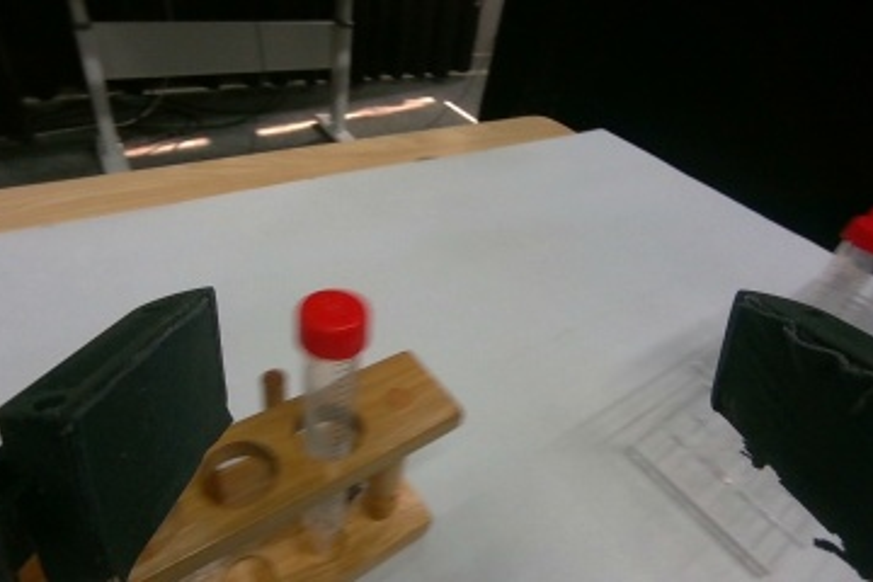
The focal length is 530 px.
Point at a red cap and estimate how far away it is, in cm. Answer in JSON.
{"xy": [331, 309], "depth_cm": 14.7}
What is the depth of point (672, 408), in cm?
31.8
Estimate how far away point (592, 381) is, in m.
0.325
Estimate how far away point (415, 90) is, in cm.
241.9
